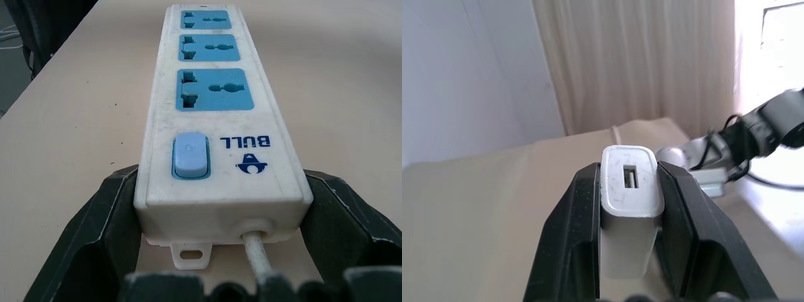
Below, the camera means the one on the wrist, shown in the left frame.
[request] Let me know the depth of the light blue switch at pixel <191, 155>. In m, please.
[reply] about 0.08 m
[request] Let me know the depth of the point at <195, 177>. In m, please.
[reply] about 0.08 m
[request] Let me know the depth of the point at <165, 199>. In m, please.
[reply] about 0.07 m
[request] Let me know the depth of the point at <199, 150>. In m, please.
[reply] about 0.08 m
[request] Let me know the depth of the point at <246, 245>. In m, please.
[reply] about 0.08 m
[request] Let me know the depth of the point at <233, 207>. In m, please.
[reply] about 0.07 m
